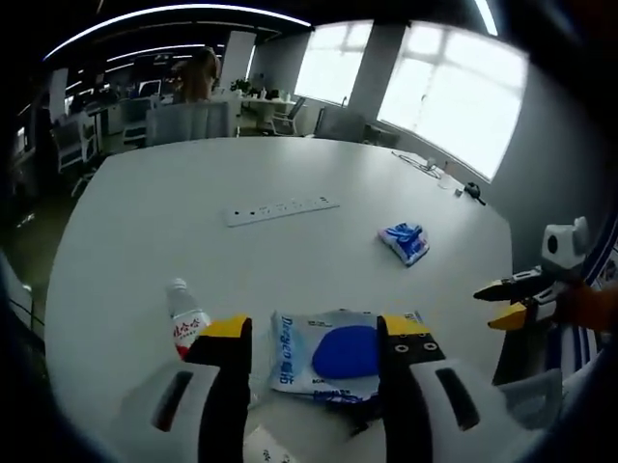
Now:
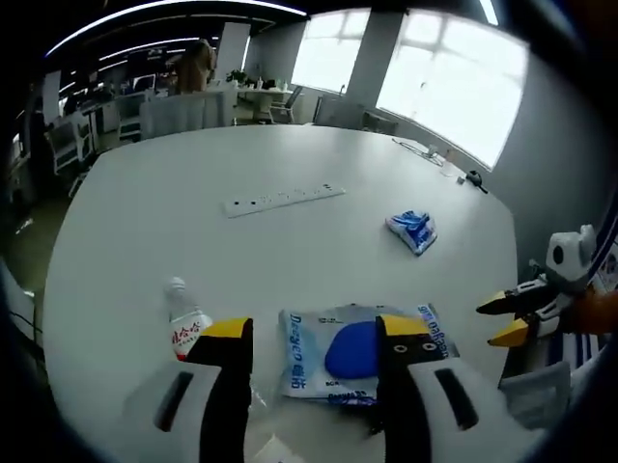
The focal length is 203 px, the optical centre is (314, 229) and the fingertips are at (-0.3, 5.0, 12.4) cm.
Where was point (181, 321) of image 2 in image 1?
[182, 317]
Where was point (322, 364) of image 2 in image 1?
[309, 363]
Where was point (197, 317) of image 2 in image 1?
[197, 315]
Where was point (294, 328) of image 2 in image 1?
[285, 329]
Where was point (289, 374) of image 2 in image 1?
[278, 370]
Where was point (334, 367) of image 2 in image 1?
[321, 366]
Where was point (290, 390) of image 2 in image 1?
[278, 384]
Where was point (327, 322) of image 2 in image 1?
[316, 325]
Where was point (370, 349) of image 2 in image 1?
[360, 350]
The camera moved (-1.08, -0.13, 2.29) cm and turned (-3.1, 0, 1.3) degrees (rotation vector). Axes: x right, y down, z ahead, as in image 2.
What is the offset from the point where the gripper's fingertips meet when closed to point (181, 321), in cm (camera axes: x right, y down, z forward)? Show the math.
In image 1: (182, 317)
Lens distortion: large, but it has little effect on this depth
Corrected for the turn = (182, 317) rotated by (3.1, 0, -1.3) degrees = (187, 307)
Shift in y = 307 - 321 = -14 px
Pixels from centre = 307 - 229 = 78 px
Depth = (focal length * move down - pixels from centre * move ahead) / shift = (203 * (-0.13) - 78 * 2.29) / (-14) = (-26.39 - 178.62) / (-14) = -205.01 / (-14) = 14.6 cm
Right of the camera: about -12.6 cm
Down from the camera: about 8.7 cm
Offset = (right, down, depth) - fingertips = (-12.6, 8.7, 14.6) - (-0.3, 5.0, 12.4) = (-12.3, 3.7, 2.2) cm
If I closed now, would that point be between the fingertips? no
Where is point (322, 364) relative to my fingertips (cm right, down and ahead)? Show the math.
In image 1: (309, 363)
Lens distortion: large, but it has little effect on this depth
Corrected for the turn = (309, 363) rotated by (3.1, 0, -1.3) degrees = (312, 348)
Shift in y = 348 - 364 = -16 px
Pixels from centre = 348 - 229 = 119 px
Depth = (focal length * move down - pixels from centre * move ahead) / shift = (203 * (-0.13) - 119 * 2.29) / (-16) = (-26.39 - 272.51) / (-16) = -298.9 / (-16) = 18.7 cm
Right of the camera: about 0.8 cm
Down from the camera: about 14.8 cm
Offset = (right, down, depth) - fingertips = (0.8, 14.8, 18.7) - (-0.3, 5.0, 12.4) = (1.1, 9.8, 6.3) cm
If I closed now, would that point be between the fingertips? no
